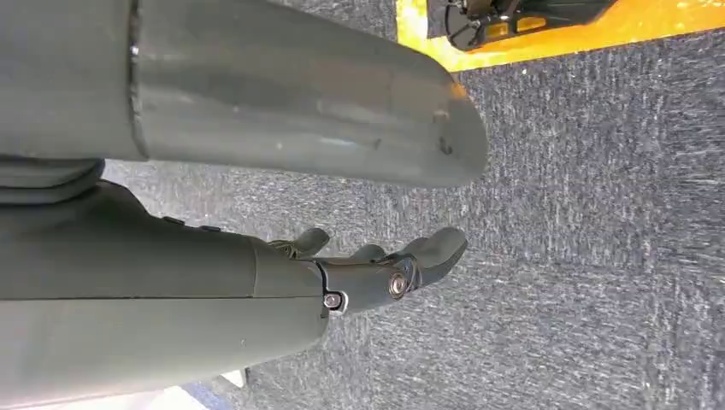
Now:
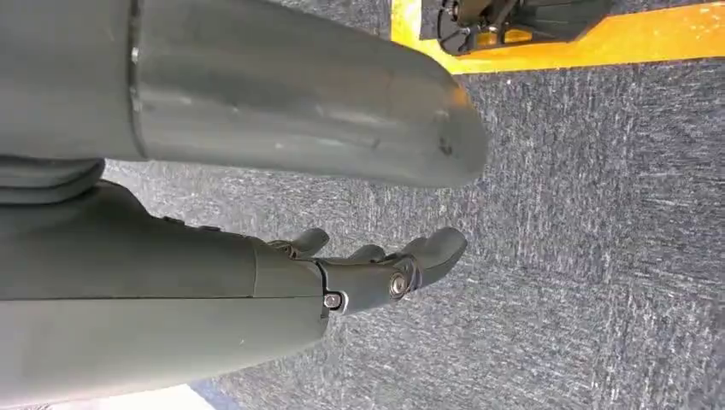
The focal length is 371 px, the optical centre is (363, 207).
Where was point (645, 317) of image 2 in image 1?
[696, 307]
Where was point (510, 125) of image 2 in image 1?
[530, 116]
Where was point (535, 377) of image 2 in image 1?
[578, 380]
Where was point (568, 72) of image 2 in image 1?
[587, 55]
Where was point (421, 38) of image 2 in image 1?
[429, 36]
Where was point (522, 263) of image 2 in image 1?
[554, 259]
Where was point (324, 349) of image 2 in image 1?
[349, 364]
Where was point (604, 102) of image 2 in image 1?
[630, 82]
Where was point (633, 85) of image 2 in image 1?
[659, 62]
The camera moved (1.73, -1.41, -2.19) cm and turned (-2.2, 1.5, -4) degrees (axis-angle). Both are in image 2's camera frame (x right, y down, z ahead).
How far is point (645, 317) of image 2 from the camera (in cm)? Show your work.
Match in image 1: (696, 307)
Lens distortion: small
Without the rotation = (696, 307) rotated by (2.2, -1.5, 4) degrees = (669, 312)
Parallax in x = 669 - 645 = 24 px
Pixels from centre = 669 - 363 = 306 px
Depth = (focal length * move right - pixels from centre * move ahead) / parallax = (371 * 1.73 - 306 * (-2.19)) / 24 = (641.83 - (-670.14)) / 24 = 1311.97 / 24 = 54.7 cm
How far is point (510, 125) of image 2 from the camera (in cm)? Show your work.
Match in image 1: (530, 116)
Lens distortion: small
Without the rotation = (530, 116) rotated by (2.2, -1.5, 4) degrees = (526, 113)
Parallax in x = 526 - 510 = 16 px
Pixels from centre = 526 - 363 = 163 px
Depth = (focal length * move right - pixels from centre * move ahead) / parallax = (371 * 1.73 - 163 * (-2.19)) / 16 = (641.83 - (-356.97)) / 16 = 998.8 / 16 = 62.4 cm
